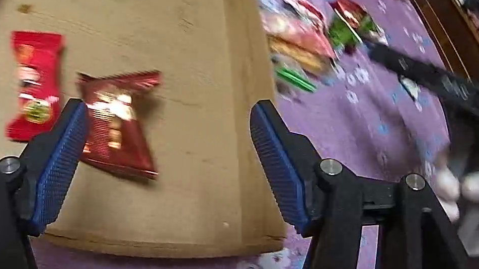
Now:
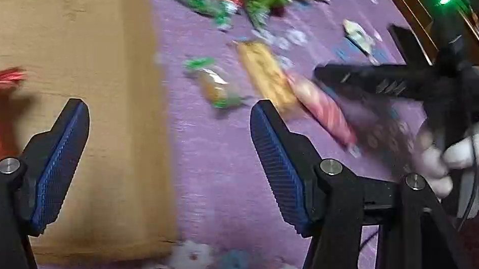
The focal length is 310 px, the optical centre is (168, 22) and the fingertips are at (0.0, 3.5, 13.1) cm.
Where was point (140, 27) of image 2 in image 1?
[250, 47]
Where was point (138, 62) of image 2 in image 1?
[249, 79]
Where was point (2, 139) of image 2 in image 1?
[141, 139]
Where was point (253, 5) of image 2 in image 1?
[333, 41]
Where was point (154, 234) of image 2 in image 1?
[255, 234]
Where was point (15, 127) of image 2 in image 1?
[143, 128]
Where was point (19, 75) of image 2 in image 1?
[157, 79]
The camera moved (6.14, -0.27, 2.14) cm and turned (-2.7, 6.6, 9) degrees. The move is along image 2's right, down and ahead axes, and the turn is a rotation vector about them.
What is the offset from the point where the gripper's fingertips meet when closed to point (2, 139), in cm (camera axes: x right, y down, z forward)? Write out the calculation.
Match in image 1: (141, 139)
Lens distortion: too large to triangulate
Estimated depth ≈ 13.5 cm
Right of the camera ≈ -8.6 cm
Down from the camera ≈ 6.0 cm
From the fingertips = (right, down, depth) - fingertips = (-8.6, 6.0, 13.5) - (0.0, 3.5, 13.1) = (-8.6, 2.5, 0.4) cm
Would the fingertips close on that exact spot? no
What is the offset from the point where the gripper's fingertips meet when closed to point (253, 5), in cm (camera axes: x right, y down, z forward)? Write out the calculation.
Match in image 1: (333, 41)
Lens distortion: too large to triangulate
Estimated depth ≈ 32.3 cm
Right of the camera ≈ 9.1 cm
Down from the camera ≈ -1.9 cm
From the fingertips = (right, down, depth) - fingertips = (9.1, -1.9, 32.3) - (0.0, 3.5, 13.1) = (9.1, -5.4, 19.2) cm
Would the fingertips close on that exact spot? no
